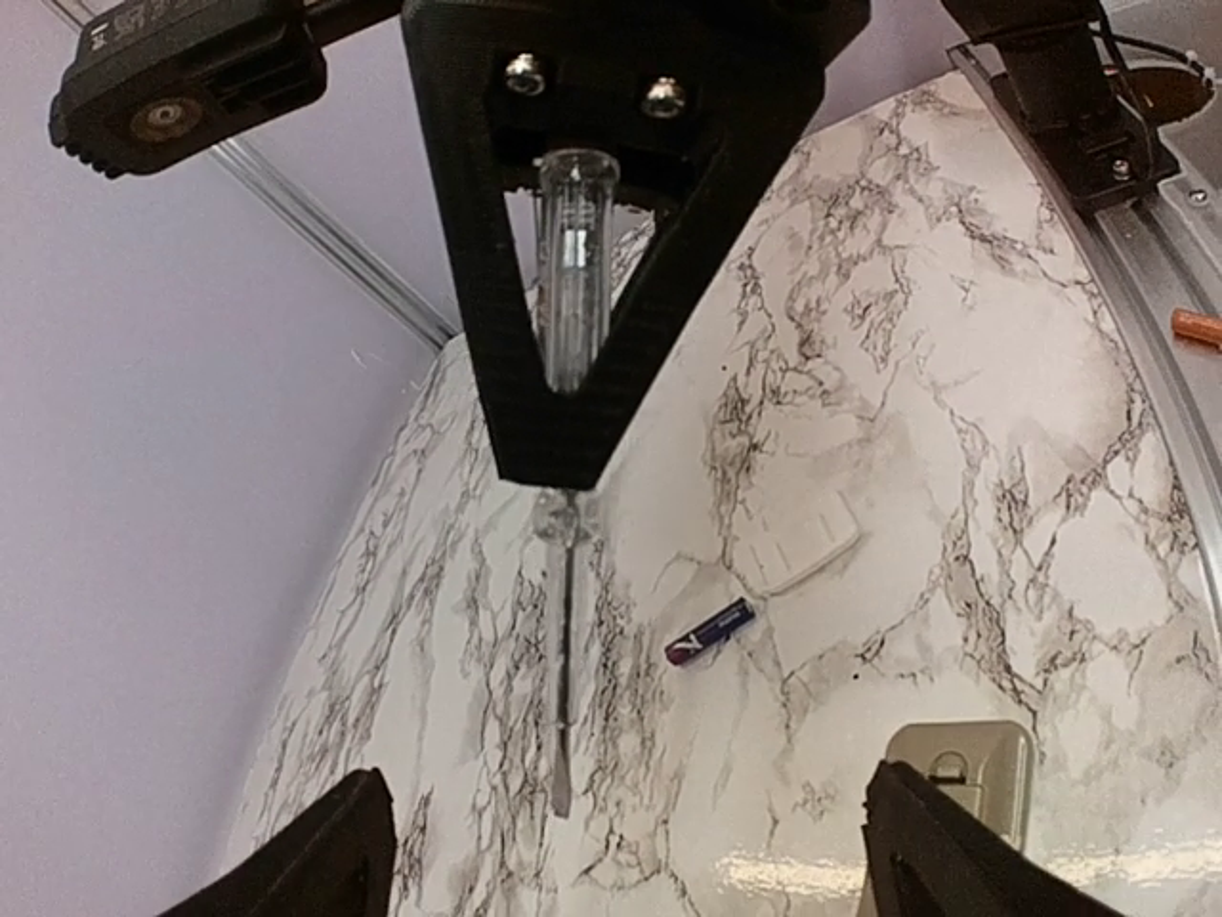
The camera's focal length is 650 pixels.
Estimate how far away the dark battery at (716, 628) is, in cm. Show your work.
True span ≈ 4.4 cm
Edge pixels: (668, 660), (750, 607)
Apparent span = √((750 - 668)² + (660 - 607)²) = 98 px
Depth = focal length · true span / apparent span = 650 · 4.4 / 98 = 29.2 cm
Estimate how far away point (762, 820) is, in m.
0.212
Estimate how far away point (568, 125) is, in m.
0.090
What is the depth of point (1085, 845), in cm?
13.5
